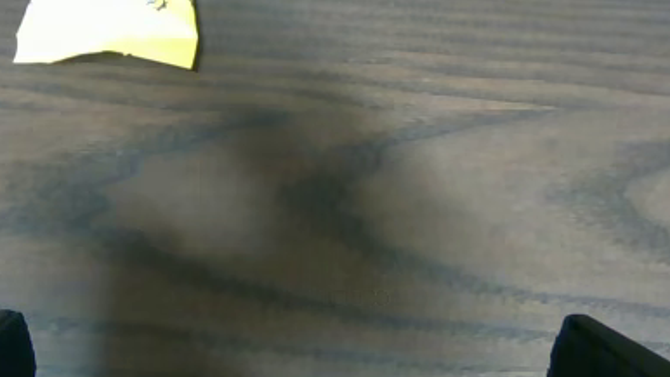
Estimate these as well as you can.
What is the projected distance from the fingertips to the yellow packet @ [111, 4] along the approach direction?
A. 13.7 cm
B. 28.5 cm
A
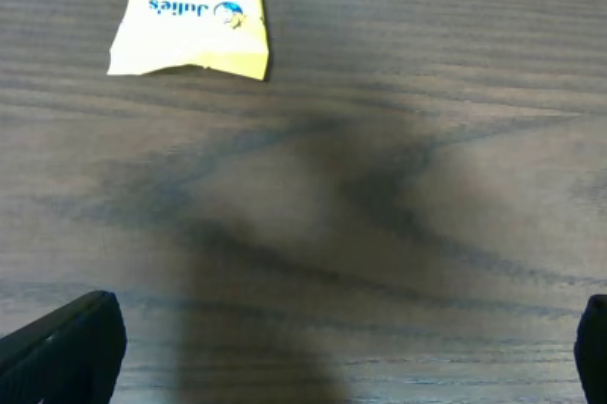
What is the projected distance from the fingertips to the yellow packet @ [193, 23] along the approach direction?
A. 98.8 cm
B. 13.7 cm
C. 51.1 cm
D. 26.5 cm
B
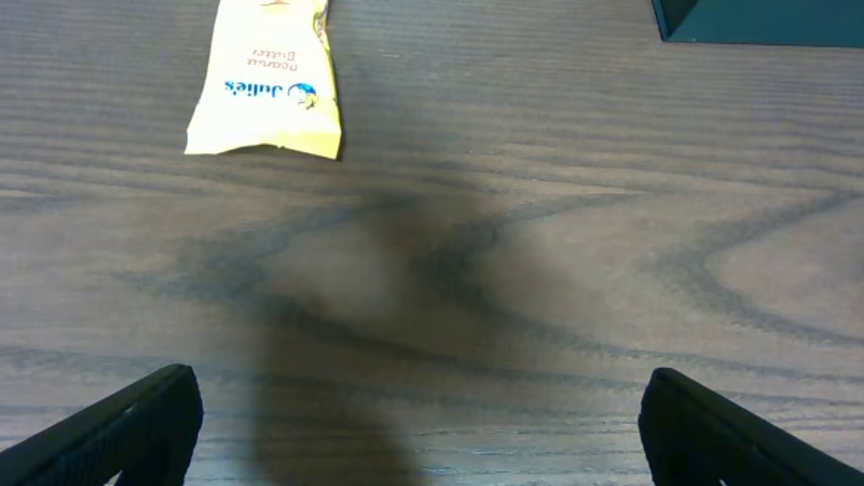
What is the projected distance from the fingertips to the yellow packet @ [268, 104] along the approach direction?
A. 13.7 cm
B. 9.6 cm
A
